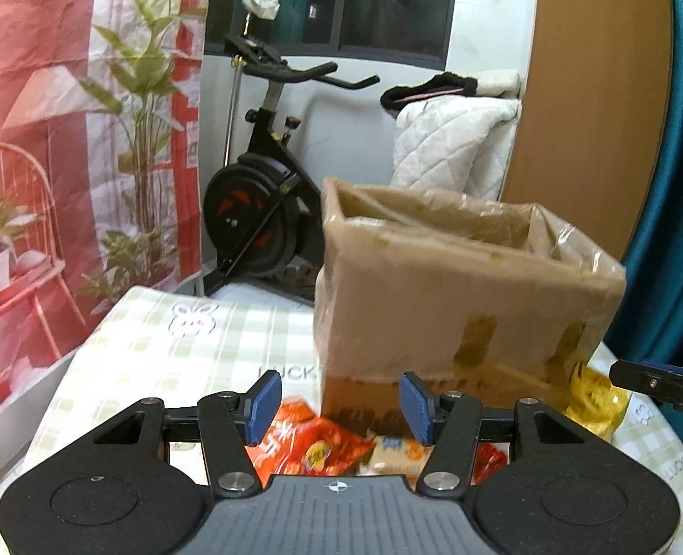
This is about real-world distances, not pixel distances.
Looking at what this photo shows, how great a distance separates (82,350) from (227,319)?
230 mm

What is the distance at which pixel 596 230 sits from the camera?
58.5 cm

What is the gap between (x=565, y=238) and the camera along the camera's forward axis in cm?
36.5

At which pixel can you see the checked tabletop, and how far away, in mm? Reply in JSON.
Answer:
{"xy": [196, 345], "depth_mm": 442}

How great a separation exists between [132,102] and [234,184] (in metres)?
0.592

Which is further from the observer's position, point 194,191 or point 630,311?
point 194,191

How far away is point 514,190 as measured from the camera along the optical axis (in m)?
0.636

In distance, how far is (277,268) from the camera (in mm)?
1386

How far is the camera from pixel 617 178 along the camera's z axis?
1.704 feet

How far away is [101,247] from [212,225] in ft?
2.162

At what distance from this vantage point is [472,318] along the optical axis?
26.7 cm

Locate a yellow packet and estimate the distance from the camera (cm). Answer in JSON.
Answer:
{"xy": [593, 396], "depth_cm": 28.8}

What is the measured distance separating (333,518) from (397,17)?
5.250ft

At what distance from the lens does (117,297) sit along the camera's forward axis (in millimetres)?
853

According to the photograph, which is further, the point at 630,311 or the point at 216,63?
the point at 216,63

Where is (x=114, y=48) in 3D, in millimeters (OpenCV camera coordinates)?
(-538, -561, 569)

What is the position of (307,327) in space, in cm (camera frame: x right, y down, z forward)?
(-4.9, 7.3, 51.1)

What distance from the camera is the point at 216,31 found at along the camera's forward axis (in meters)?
1.283

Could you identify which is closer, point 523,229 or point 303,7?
point 523,229
